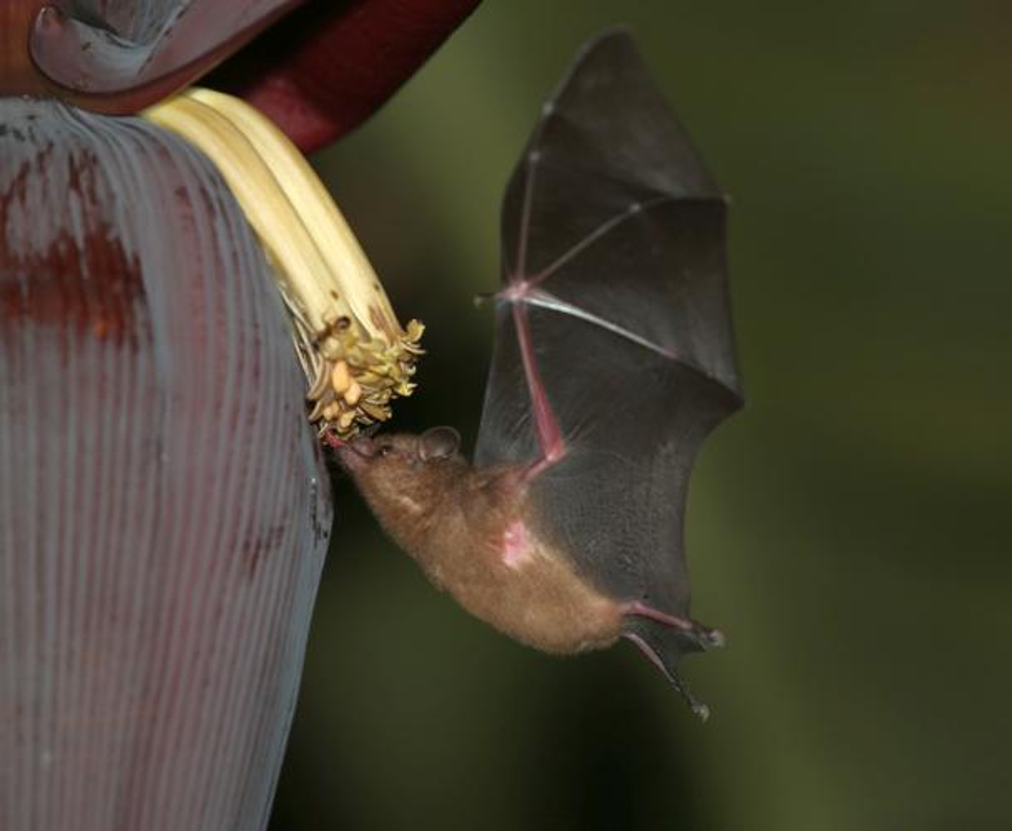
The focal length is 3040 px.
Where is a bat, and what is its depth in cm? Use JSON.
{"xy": [582, 386], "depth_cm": 64.9}
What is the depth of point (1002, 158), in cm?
64.5
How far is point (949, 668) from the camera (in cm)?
69.8
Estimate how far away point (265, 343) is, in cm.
54.2
